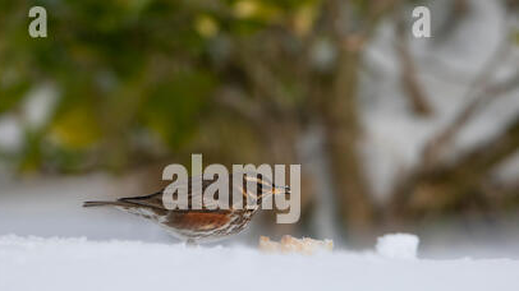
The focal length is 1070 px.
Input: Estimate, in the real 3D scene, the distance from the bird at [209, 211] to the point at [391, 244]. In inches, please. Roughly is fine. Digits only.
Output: 7
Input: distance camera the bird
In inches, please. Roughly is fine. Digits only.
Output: 42
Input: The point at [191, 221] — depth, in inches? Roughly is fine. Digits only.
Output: 42
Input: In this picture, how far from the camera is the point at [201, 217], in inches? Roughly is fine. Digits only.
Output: 42
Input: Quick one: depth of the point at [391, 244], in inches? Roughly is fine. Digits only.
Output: 42
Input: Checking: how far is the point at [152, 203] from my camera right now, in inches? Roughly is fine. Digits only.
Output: 41
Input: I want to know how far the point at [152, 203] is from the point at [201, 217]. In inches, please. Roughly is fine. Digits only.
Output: 2
